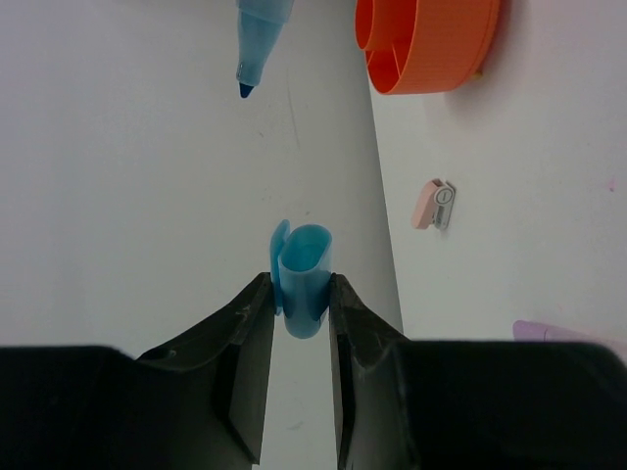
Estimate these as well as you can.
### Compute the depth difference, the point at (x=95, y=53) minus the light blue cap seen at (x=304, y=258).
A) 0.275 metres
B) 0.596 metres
B)

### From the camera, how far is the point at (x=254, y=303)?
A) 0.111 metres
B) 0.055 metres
A)

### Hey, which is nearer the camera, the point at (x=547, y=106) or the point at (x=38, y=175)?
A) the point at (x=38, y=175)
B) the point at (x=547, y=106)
B)

